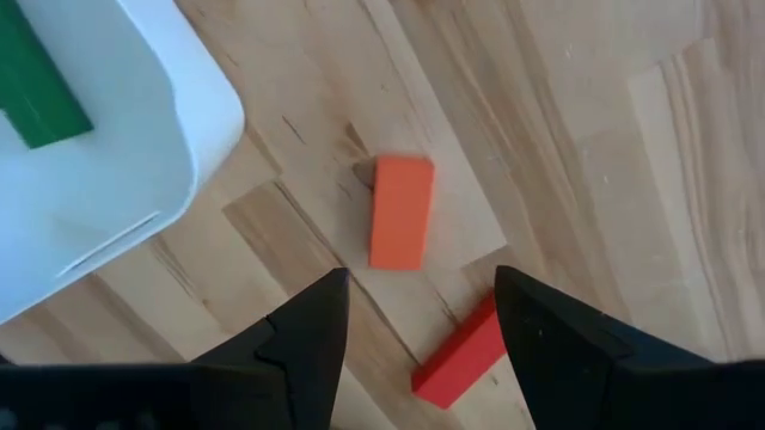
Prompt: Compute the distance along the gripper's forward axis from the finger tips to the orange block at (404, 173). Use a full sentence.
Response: In the gripper's forward direction, the gap from the tips to the orange block at (404, 173) measures 0.095 m.

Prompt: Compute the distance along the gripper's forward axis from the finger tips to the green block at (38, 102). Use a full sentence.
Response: In the gripper's forward direction, the gap from the tips to the green block at (38, 102) measures 0.082 m.

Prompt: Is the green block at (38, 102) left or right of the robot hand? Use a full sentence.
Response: To line up with the green block at (38, 102), the gripper must shift left.

